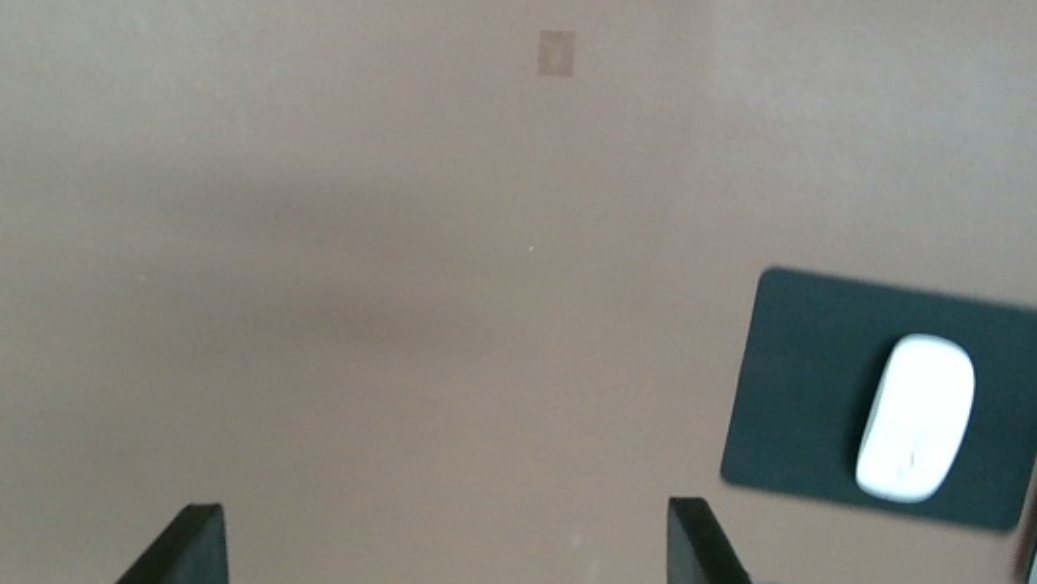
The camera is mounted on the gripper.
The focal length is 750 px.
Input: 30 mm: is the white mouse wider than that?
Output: yes
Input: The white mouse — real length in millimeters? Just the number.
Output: 116
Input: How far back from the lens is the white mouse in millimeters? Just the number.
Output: 497
